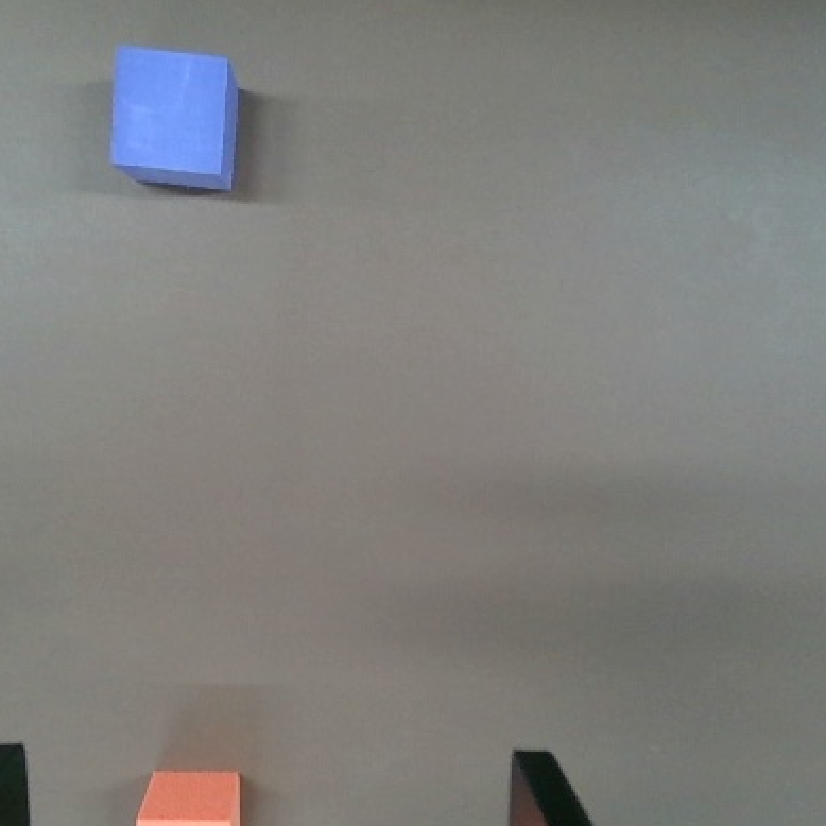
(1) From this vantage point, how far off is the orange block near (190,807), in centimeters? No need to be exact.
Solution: 53
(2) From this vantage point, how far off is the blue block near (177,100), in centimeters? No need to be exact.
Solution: 44
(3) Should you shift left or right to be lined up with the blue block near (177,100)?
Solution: left
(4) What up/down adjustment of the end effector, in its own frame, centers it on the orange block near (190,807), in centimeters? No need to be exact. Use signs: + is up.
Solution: -20
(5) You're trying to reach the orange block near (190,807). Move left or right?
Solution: left
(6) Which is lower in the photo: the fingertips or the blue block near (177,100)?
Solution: the fingertips
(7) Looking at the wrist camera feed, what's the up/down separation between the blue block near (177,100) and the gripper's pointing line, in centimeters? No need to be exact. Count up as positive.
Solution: 22
